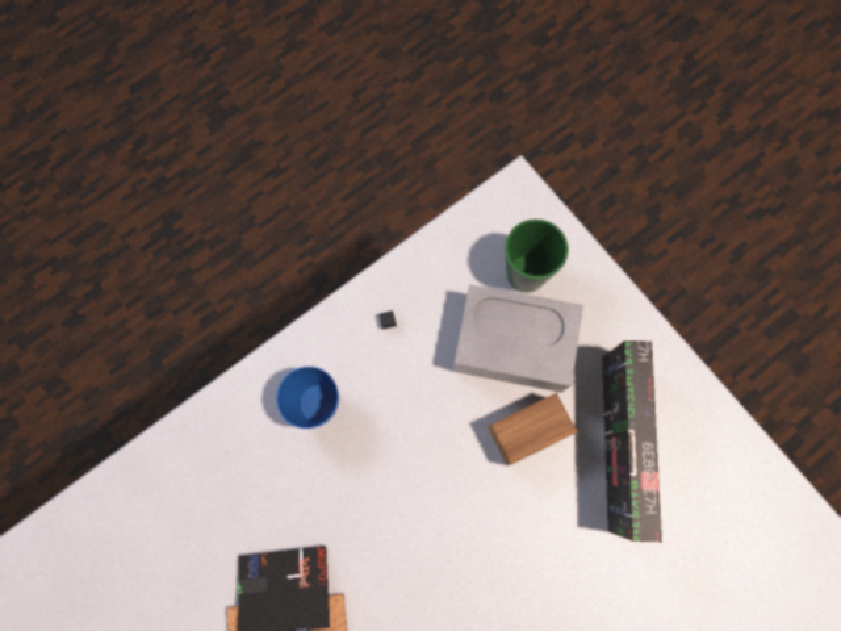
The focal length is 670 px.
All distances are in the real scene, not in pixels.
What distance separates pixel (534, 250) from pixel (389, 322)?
approximately 18.3 centimetres

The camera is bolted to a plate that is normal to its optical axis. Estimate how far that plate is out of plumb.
approximately 77 deg

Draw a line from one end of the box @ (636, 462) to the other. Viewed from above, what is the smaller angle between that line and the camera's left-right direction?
approximately 88 deg

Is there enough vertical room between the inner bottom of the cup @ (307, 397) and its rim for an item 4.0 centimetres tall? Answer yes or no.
yes

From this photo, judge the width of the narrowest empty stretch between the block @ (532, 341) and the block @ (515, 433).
approximately 0.8 centimetres

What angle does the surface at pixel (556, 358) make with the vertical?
approximately 90 deg

